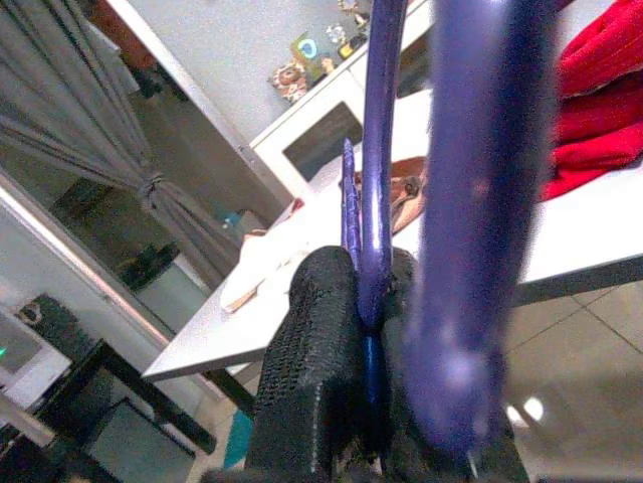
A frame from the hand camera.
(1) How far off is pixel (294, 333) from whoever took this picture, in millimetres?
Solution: 66 millimetres
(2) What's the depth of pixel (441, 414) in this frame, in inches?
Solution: 2.4 inches
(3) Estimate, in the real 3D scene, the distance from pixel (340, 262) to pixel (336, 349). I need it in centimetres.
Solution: 2.2 centimetres
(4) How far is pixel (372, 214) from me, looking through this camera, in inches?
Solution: 2.9 inches
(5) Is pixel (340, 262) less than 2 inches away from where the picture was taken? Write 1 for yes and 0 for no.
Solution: 0
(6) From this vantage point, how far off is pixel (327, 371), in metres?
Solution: 0.059 metres
